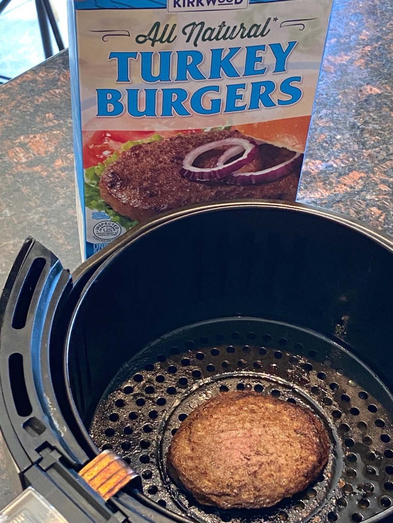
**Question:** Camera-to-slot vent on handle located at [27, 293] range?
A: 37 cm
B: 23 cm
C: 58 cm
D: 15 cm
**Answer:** C

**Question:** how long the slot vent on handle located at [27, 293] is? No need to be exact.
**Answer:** 5 cm

